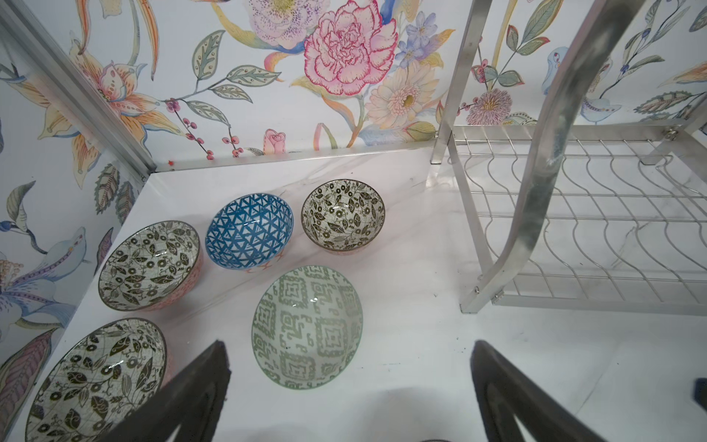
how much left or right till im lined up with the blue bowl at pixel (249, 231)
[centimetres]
left: 15.0 centimeters
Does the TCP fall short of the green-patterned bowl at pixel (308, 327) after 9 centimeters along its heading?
yes
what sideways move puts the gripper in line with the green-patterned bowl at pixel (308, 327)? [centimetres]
left: 4.8 centimeters
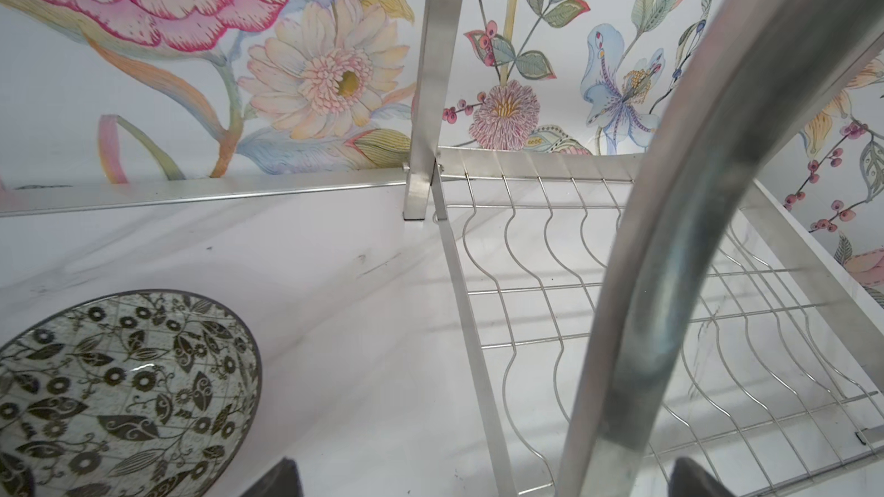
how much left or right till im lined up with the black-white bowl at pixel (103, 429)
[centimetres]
left: 20.4 centimeters
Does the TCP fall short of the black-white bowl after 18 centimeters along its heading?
no
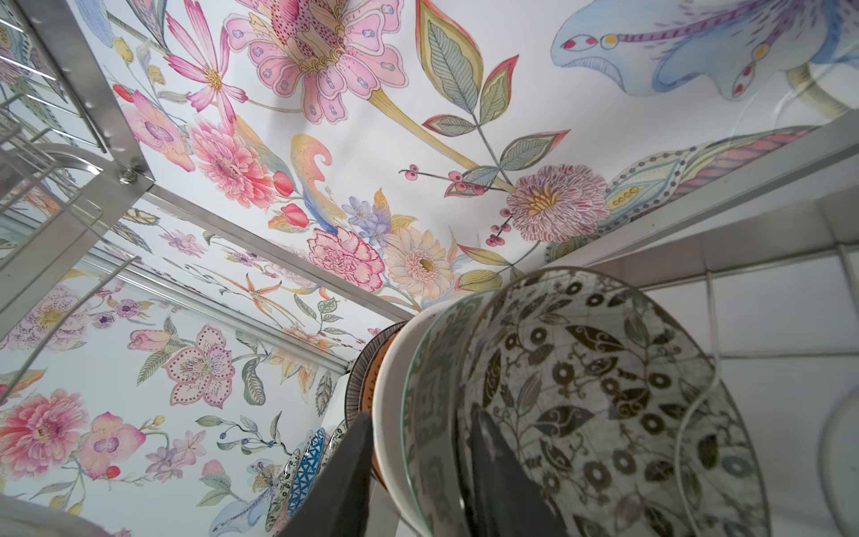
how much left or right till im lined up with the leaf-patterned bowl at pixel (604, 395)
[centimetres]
right: 9.3 centimeters
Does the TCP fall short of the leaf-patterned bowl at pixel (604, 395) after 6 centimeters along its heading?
no
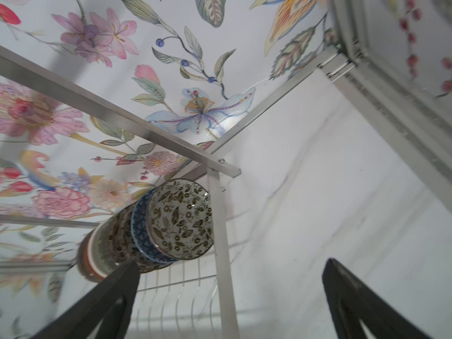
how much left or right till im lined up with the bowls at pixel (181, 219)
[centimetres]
left: 7.7 centimeters
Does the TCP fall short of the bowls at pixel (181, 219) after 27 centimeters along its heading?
no
